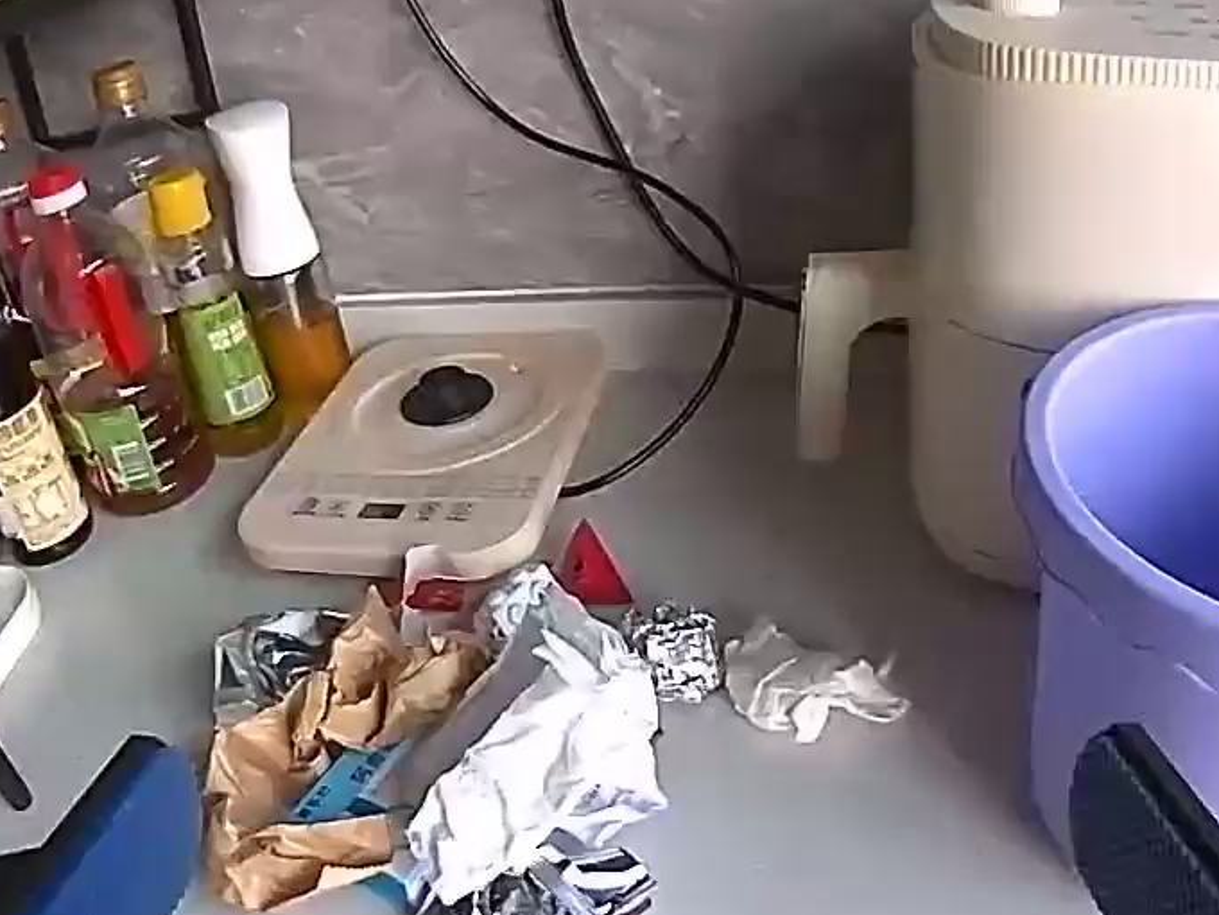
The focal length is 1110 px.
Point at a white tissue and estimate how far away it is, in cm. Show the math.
Position in the image: (784, 684)
Endpoints: (728, 660), (881, 722)
Size in pixels = √((881 − 728)² + (722 − 660)²) = 165 px
Real size ≈ 7.1 cm
Depth = focal length × real size / size in pixels = 1110 × 7.1 / 165 = 47.8 cm
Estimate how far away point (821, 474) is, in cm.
59.5
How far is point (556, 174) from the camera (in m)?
0.667
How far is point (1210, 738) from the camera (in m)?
0.265
